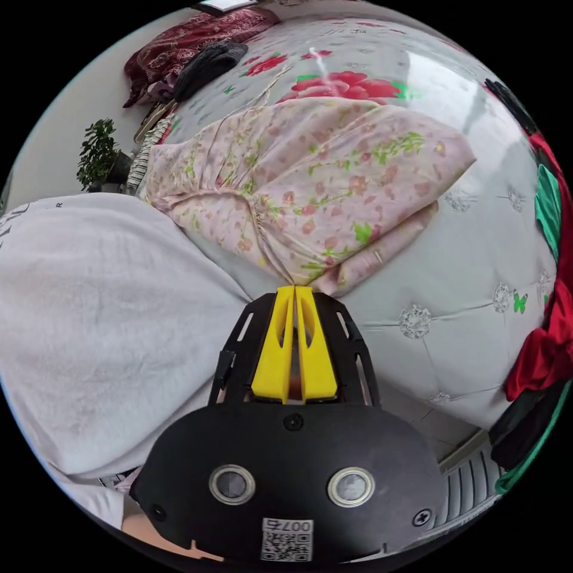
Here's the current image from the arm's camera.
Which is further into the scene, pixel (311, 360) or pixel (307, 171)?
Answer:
pixel (307, 171)
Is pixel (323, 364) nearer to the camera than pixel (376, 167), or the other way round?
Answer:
pixel (323, 364)
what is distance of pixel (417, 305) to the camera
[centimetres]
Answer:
12.0
